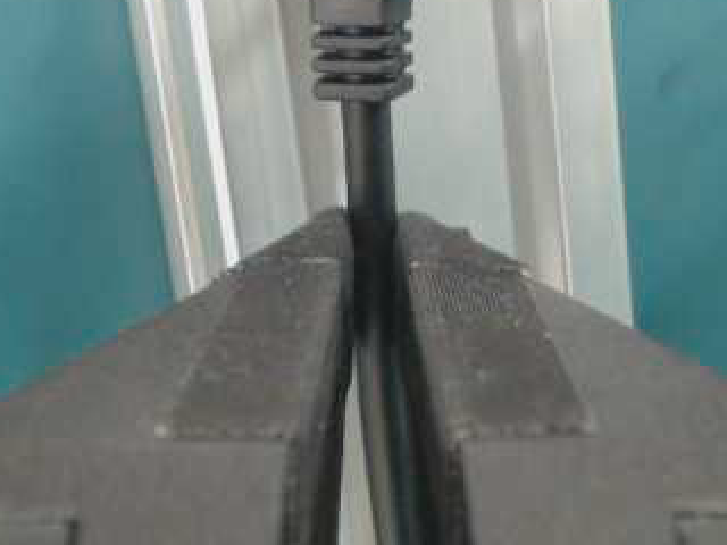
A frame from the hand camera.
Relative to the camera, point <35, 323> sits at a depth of 20.0cm.
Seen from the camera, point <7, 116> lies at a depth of 19.2cm.
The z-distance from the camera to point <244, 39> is 17.6cm.
